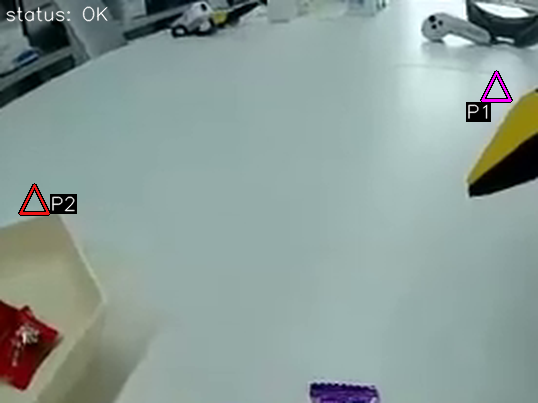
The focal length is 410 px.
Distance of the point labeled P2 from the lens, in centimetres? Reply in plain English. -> About 35.3 cm.
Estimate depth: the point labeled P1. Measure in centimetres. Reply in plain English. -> Close to 44.6 cm.
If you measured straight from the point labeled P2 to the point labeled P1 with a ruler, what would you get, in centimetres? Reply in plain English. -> Close to 53.6 cm.
